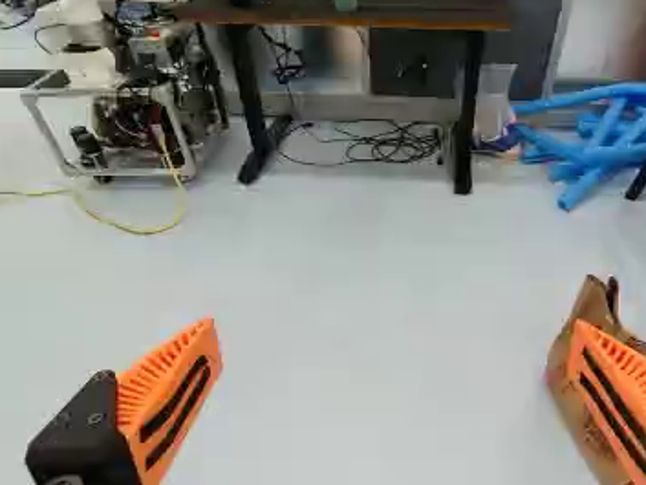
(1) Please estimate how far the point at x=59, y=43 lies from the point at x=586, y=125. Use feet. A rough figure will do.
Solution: approximately 7 feet
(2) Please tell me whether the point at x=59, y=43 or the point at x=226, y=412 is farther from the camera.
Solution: the point at x=59, y=43
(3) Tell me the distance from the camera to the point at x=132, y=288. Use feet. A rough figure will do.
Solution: approximately 5 feet
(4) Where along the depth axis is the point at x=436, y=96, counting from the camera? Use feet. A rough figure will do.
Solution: approximately 7 feet
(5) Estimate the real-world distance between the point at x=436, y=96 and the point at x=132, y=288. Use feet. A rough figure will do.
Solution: approximately 5 feet
